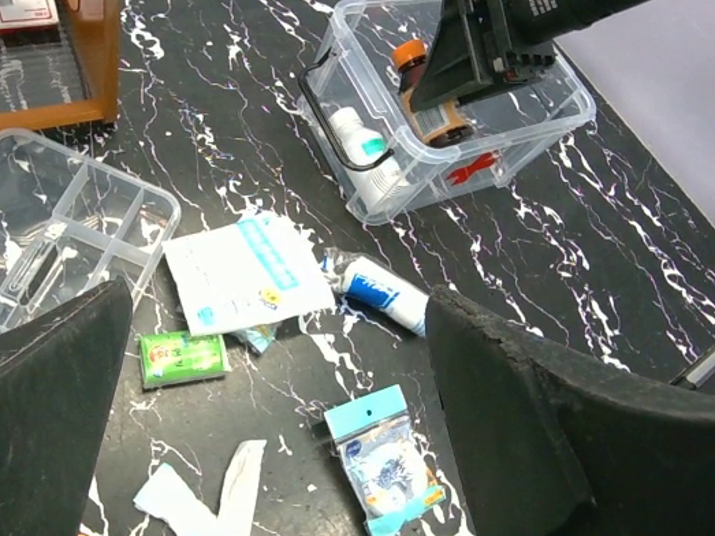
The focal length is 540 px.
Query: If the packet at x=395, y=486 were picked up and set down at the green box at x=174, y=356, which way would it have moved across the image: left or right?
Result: Left.
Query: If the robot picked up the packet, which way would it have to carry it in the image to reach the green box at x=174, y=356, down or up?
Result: Up.
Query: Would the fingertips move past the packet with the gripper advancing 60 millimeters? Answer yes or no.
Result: Yes.
